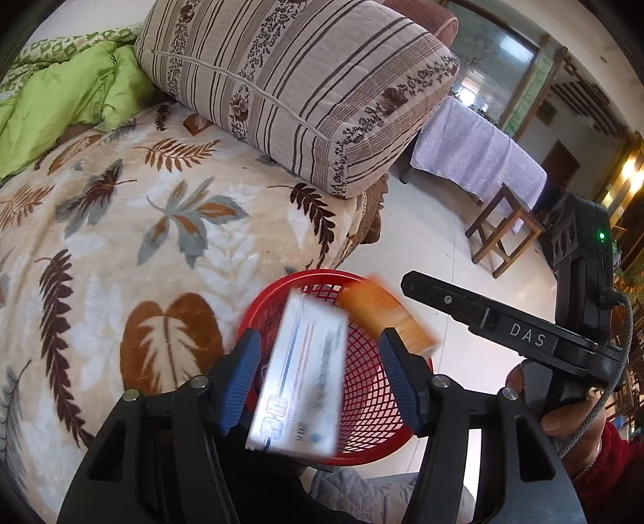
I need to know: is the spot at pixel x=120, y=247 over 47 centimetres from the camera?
no
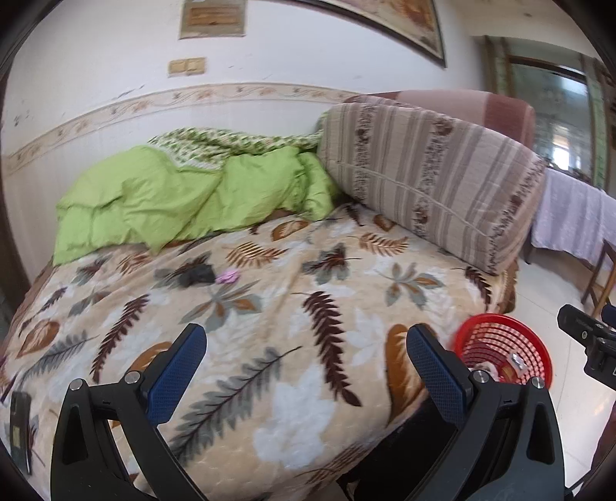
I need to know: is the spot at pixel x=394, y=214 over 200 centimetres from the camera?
no
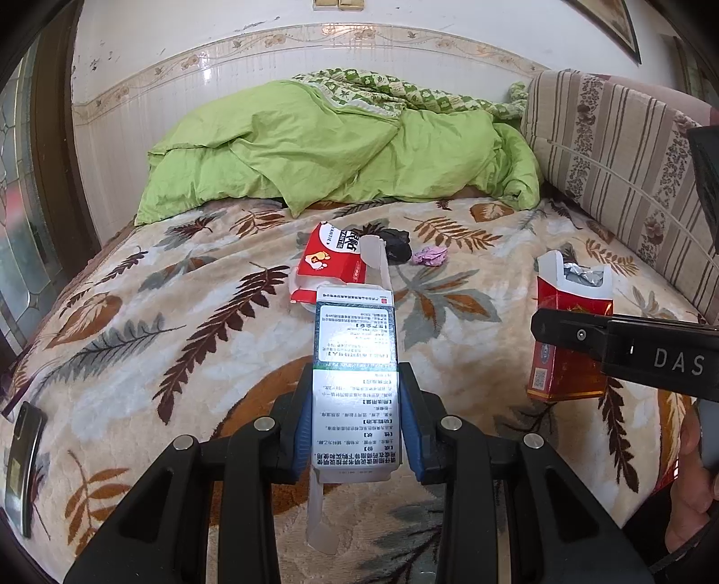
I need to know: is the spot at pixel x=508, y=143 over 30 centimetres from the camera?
yes
